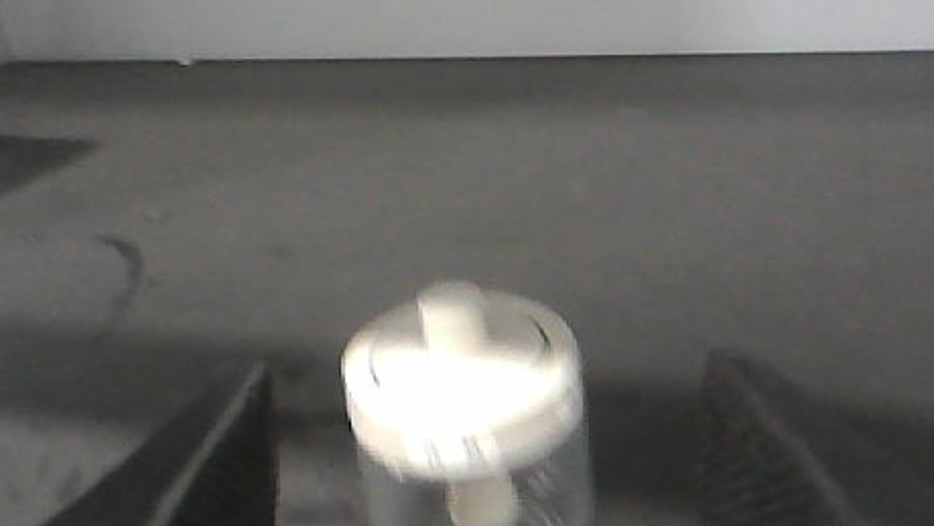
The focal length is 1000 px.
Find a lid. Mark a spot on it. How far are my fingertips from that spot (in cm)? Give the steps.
Where the fingertips would meet: pixel (477, 427), depth ≈ 12.0 cm
Lid: pixel (463, 388), depth ≈ 33.1 cm
Forward = object depth − fingertip depth = 33.1 − 12.0 = 21.1 cm
Right of the fingertips ≈ -0.4 cm
Down from the fingertips ≈ 4.0 cm
Total distance = √(forward² + right² + down²) = √(21.1² + (-0.4)² + 4.0²) = 21.5 cm
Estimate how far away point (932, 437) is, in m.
0.415
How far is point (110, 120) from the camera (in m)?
0.933
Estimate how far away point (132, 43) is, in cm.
113.2
